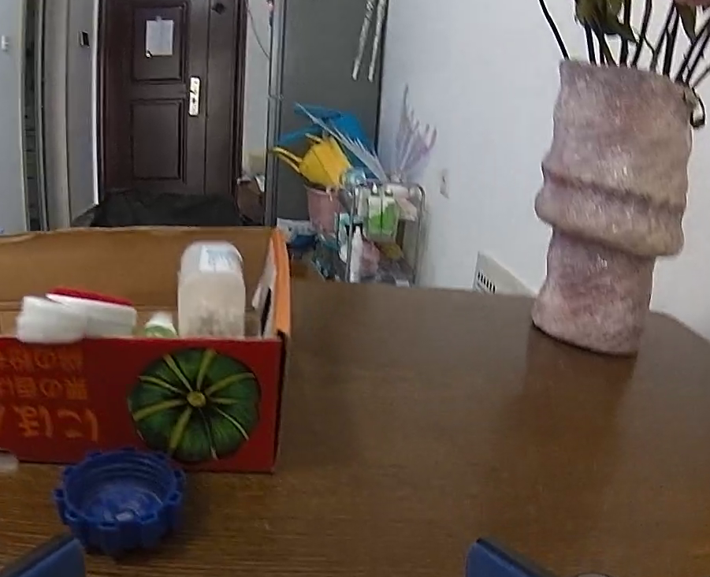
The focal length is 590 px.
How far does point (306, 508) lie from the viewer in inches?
9.54

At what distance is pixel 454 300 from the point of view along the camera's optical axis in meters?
0.556

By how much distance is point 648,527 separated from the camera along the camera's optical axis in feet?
0.818

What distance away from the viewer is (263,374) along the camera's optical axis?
0.803 feet

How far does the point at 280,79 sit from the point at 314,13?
0.386m

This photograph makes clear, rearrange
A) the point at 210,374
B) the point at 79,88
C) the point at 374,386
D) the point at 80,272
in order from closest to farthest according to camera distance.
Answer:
the point at 210,374 < the point at 374,386 < the point at 80,272 < the point at 79,88

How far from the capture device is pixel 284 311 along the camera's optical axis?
10.63 inches

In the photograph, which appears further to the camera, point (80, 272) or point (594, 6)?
point (80, 272)

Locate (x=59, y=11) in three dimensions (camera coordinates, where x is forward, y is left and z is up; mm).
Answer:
(3342, 1897, 2009)

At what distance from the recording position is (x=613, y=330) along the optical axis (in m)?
0.464

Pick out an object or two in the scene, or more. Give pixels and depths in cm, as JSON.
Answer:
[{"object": "pink textured vase", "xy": [615, 228], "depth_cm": 43.0}]

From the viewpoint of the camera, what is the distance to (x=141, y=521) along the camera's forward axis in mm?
193

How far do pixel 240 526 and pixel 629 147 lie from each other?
0.386 meters

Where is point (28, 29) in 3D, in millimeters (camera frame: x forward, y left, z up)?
(2998, 1914, 1724)

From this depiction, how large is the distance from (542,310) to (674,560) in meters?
0.297

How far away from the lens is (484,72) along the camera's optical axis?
1.510 m

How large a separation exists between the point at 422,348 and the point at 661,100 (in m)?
0.277

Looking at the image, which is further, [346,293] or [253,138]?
[253,138]
